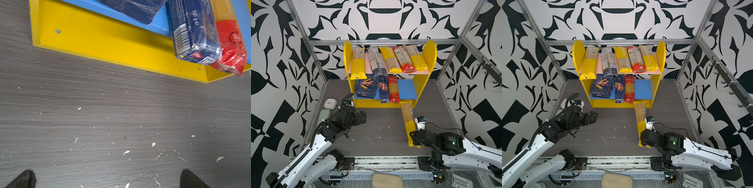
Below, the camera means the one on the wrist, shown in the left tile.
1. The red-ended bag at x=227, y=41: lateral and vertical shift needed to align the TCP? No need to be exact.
I'd say 20 centimetres to the right and 5 centimetres up.
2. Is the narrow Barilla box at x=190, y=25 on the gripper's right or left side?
The answer is right.
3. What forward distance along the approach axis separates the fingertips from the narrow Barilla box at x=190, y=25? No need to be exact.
About 17 centimetres, forward only.
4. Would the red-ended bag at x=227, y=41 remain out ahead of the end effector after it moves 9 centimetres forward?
yes
